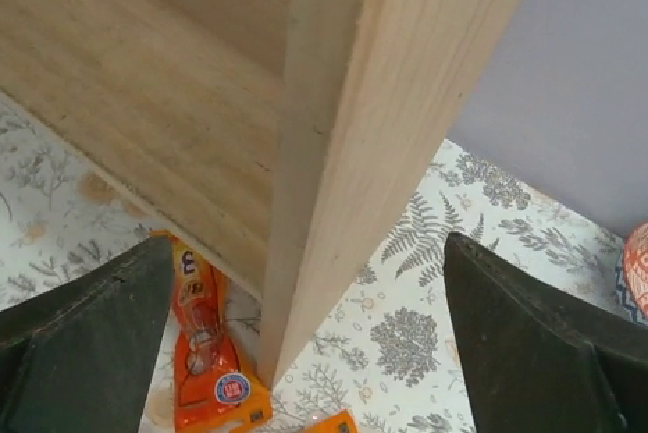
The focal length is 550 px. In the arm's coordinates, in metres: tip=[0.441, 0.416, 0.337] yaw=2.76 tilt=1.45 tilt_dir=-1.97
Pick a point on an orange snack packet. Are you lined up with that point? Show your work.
Orange snack packet: pixel (221, 401)
Spot straight below the gripper: (274, 426)
Gap right in the image ≈ -0.039 m
Gap up in the image ≈ 0.012 m
Image right, in the arm's axes = (cos(yaw), sin(yaw)) = (cos(2.76), sin(2.76)) = (-0.928, 0.372)
Image up, in the arm's axes = (-sin(yaw), cos(yaw)) = (-0.372, -0.928)
Move = gap right · image right + gap up · image up = -0.039 · (-0.928, 0.372) + 0.012 · (-0.372, -0.928) = (0.032, -0.026) m
Goal = tip + move = (0.441, 0.416) + (0.032, -0.026) = (0.473, 0.390) m
Distance to move = √(0.032² + (-0.026)²) = 0.041 m
Lined up (within 0.02 m)? 0.041 ≥ 0.02, so no
